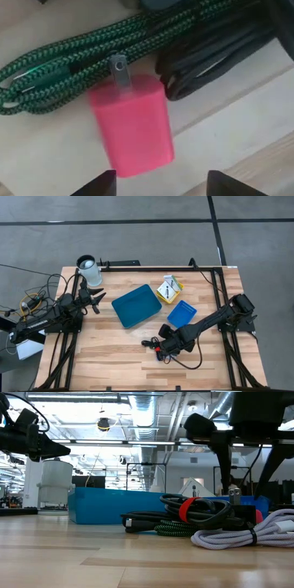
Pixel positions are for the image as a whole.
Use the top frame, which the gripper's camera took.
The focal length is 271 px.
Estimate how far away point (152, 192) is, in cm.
17.8
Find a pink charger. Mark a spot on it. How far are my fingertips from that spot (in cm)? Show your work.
Where the fingertips would meet: pixel (163, 180), depth ≈ 10.9 cm
Pink charger: pixel (131, 128), depth ≈ 11.8 cm
Ahead = object depth - fingertip depth = 11.8 - 10.9 = 0.9 cm
Right of the fingertips ≈ -1.3 cm
Down from the fingertips ≈ -2.1 cm
Total distance = sqrt(ahead^2 + right^2 + down^2) = sqrt(0.9^2 + (-1.3)^2 + (-2.1)^2) = 2.6 cm
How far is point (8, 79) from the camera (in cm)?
11.9
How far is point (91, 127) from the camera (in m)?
0.150
